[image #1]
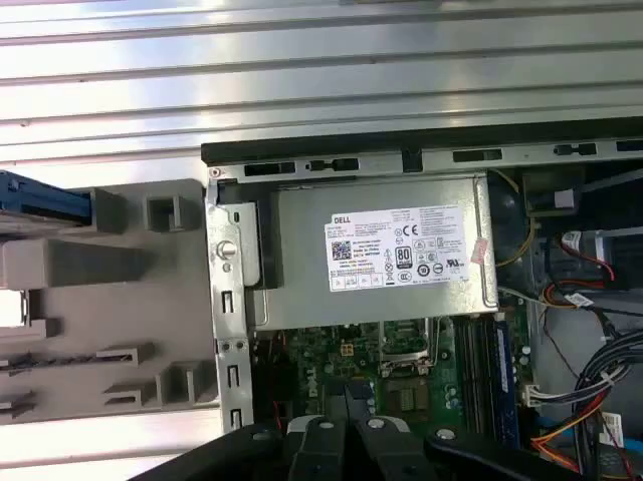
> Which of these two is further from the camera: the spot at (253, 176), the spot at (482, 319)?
spot at (482, 319)
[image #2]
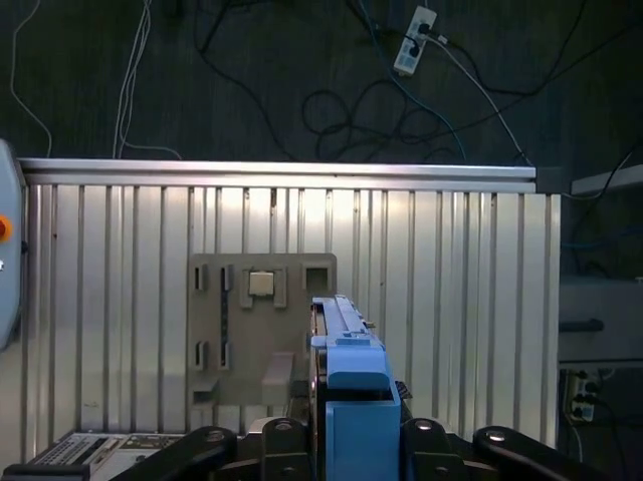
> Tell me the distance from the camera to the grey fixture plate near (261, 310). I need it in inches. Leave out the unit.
22.3
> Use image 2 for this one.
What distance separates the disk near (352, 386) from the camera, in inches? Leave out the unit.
4.6
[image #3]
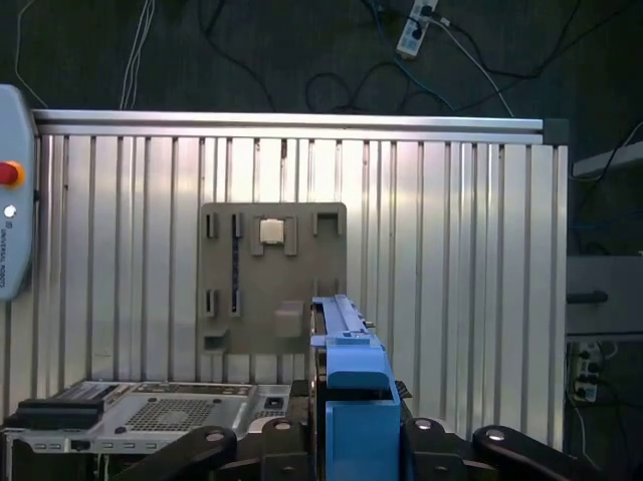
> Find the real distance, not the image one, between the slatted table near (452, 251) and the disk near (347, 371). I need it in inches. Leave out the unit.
19.5
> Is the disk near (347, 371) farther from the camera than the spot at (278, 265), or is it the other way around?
spot at (278, 265)
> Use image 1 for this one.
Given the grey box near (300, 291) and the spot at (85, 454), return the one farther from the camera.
spot at (85, 454)
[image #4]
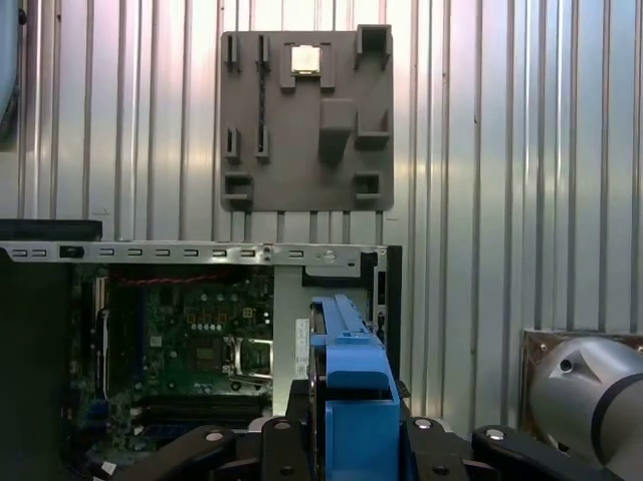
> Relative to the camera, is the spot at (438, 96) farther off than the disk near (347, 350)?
Yep
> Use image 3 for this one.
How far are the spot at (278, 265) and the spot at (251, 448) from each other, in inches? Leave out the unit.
18.1
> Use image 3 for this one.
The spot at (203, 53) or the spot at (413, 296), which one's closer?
spot at (413, 296)
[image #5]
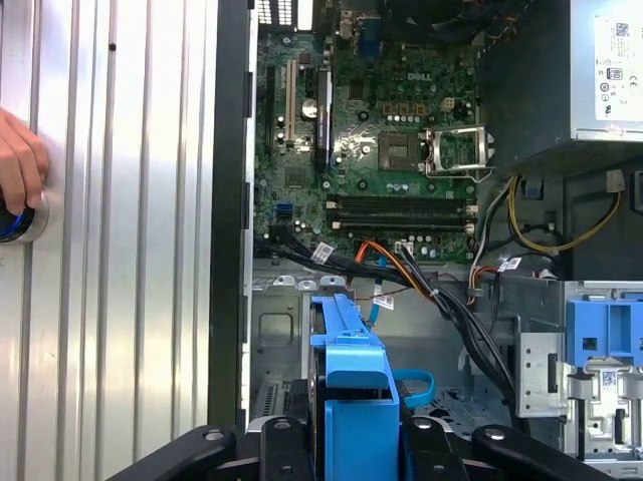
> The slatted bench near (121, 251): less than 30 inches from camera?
Yep
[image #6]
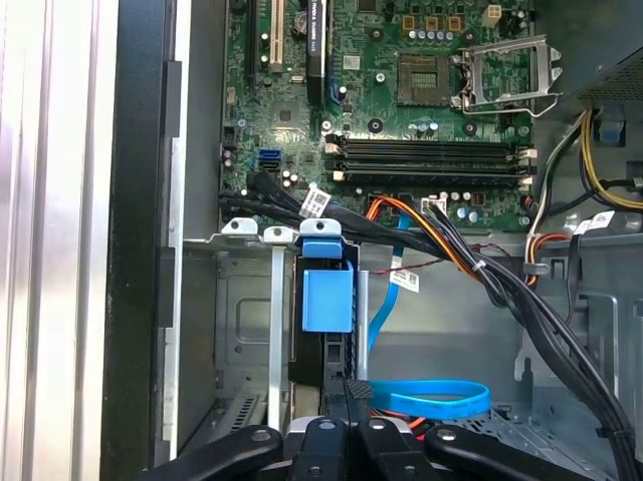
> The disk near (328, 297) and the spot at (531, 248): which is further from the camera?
spot at (531, 248)
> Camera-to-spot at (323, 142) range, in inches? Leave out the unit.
12.3
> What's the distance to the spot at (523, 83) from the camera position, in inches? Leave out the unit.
12.4
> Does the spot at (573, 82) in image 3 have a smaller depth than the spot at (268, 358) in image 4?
Nope
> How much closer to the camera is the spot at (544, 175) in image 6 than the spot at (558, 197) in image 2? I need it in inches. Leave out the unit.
10.3
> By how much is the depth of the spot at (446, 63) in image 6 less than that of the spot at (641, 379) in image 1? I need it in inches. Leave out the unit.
2.5
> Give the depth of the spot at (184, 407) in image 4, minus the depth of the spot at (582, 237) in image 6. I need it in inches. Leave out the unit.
8.4
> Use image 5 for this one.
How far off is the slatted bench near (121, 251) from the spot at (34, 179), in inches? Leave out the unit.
4.3
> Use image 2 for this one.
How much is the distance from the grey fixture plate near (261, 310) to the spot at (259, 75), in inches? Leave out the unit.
43.6
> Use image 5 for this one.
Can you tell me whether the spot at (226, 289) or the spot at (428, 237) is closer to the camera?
spot at (226, 289)
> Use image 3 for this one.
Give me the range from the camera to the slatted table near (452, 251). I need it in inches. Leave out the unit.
22.7
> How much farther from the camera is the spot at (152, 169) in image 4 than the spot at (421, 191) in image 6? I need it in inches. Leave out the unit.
7.0
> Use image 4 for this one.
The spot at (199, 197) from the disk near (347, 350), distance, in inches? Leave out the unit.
15.6
